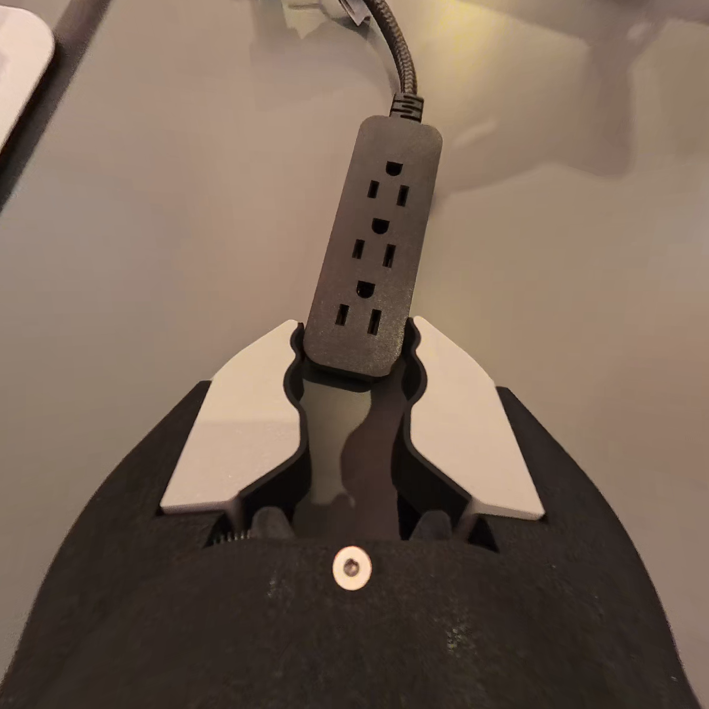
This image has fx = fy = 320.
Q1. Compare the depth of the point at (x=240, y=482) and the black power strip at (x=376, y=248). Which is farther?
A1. The black power strip at (x=376, y=248).

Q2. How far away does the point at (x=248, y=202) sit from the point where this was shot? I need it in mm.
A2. 158 mm.

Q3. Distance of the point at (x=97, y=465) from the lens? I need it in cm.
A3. 13.5 cm.

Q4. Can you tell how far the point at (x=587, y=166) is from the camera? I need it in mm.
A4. 167 mm.

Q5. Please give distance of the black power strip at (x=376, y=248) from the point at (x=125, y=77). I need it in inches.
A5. 7.0 in.

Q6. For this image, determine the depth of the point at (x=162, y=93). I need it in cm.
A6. 16.9 cm.

